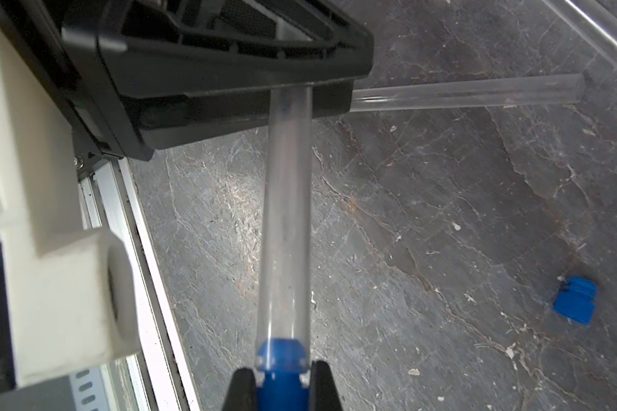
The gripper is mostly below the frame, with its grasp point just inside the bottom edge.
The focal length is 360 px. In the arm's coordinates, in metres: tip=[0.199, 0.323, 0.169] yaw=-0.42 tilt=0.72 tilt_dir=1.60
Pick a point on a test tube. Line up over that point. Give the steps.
Test tube: pixel (281, 343)
Where the gripper would land: (273, 397)
Gap right in the image: about 0.003 m
Gap up in the image: about 0.013 m
Image right, in the arm's axes = (cos(yaw), sin(yaw)) = (cos(-0.42), sin(-0.42)) = (0.913, -0.408)
Image up, in the arm's axes = (-sin(yaw), cos(yaw)) = (0.408, 0.913)
Move = gap right * image right + gap up * image up = 0.003 * (0.913, -0.408) + 0.013 * (0.408, 0.913) = (0.008, 0.011) m
Target = tip + move = (0.199, 0.323) + (0.008, 0.011) = (0.207, 0.334) m
Distance to move = sqrt(0.008^2 + 0.011^2) = 0.014 m
Lined up before moving (within 0.02 m)? 0.014 < 0.02, so yes
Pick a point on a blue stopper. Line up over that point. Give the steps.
Blue stopper: pixel (574, 303)
Where the gripper would land: (273, 397)
Gap right in the image: about 0.115 m
Gap up in the image: about 0.013 m
Image right, in the arm's axes = (cos(yaw), sin(yaw)) = (cos(-0.42), sin(-0.42)) = (0.913, -0.408)
Image up, in the arm's axes = (-sin(yaw), cos(yaw)) = (0.408, 0.913)
Move = gap right * image right + gap up * image up = 0.115 * (0.913, -0.408) + 0.013 * (0.408, 0.913) = (0.110, -0.035) m
Target = tip + move = (0.199, 0.323) + (0.110, -0.035) = (0.309, 0.288) m
Distance to move = sqrt(0.110^2 + (-0.035)^2) = 0.115 m
Lined up before moving (within 0.02 m)? 0.115 >= 0.02, so no
